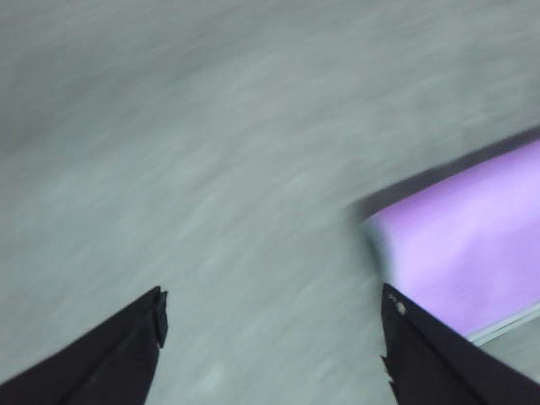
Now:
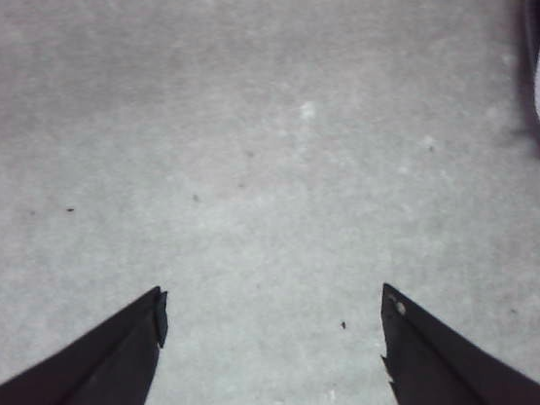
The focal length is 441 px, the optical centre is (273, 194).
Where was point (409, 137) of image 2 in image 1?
[303, 373]
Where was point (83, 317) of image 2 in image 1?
out of view
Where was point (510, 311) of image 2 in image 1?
out of view
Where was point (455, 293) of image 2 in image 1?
out of view
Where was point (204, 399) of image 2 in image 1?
out of view
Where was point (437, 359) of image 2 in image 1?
on the gripper
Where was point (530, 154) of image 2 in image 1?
hidden
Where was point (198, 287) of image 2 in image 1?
out of view
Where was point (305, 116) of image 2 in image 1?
[205, 388]
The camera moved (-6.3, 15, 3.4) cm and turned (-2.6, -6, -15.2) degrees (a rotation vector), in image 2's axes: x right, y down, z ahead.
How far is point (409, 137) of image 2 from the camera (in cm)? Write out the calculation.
Match in image 1: (303, 373)
Lens distortion: small
Without the rotation = (303, 373) rotated by (2.6, 6, 15.2) degrees = (303, 359)
Shift in y = 359 - 137 = 222 px
Pixels from centre = 359 - 194 = 165 px
Depth = (focal length * move down - pixels from centre * move ahead) / shift = (441 * 15 - 165 * 3.4) / 222 = (6615 - 561) / 222 = 6054 / 222 = 27.3 cm
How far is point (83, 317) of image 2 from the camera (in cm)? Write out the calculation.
Match in image 1: out of view, so can't triangulate
Estimated depth ~ 27.4 cm
